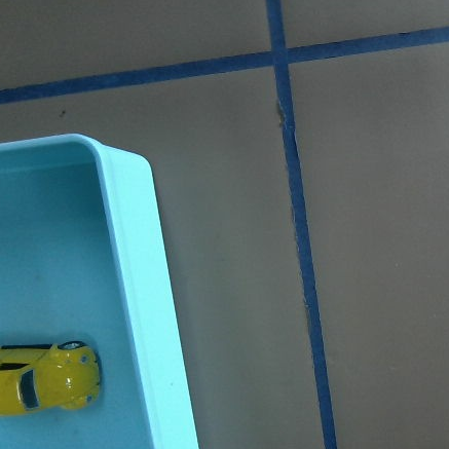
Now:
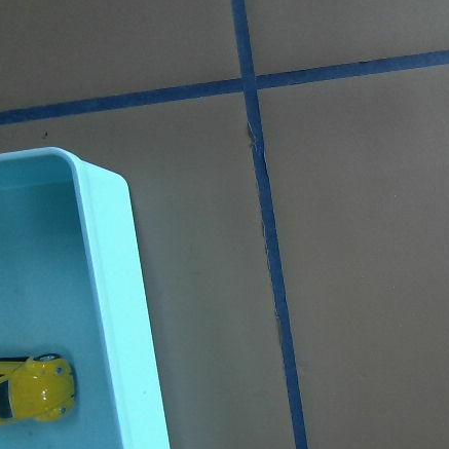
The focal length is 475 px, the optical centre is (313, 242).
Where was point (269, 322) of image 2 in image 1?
[299, 311]
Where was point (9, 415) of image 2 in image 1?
[35, 404]
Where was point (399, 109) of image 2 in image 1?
[441, 86]
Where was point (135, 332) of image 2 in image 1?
[162, 323]
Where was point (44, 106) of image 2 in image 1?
[60, 81]
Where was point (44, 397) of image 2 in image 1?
[69, 385]
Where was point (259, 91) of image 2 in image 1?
[290, 66]
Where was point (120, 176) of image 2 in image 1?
[143, 158]
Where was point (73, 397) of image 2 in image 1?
[98, 385]
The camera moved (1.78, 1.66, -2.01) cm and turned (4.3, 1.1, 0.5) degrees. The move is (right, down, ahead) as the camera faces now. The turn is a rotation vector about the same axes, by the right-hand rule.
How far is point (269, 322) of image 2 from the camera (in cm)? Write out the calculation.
Same point in image 1: (299, 311)
Lens distortion: small
With the camera's turn undone = (299, 311) rotated by (-4.3, -1.1, -0.5) degrees = (290, 348)
Parallax in y = 348 - 322 = 26 px
Pixels from centre = 348 - 242 = 106 px
Depth = (focal length * move down - pixels from centre * move ahead) / parallax = (475 * 1.66 - 106 * (-2.01)) / 26 = (788.5 - (-213.06)) / 26 = 1001.56 / 26 = 38.5 cm
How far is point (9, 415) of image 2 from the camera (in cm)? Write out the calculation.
Same point in image 1: (35, 404)
Lens distortion: small
With the camera's turn undone = (35, 404) rotated by (-4.3, -1.1, -0.5) degrees = (16, 450)
Parallax in y = 450 - 415 = 35 px
Pixels from centre = 450 - 242 = 208 px
Depth = (focal length * move down - pixels from centre * move ahead) / parallax = (475 * 1.66 - 208 * (-2.01)) / 35 = (788.5 - (-418.08)) / 35 = 1206.58 / 35 = 34.5 cm
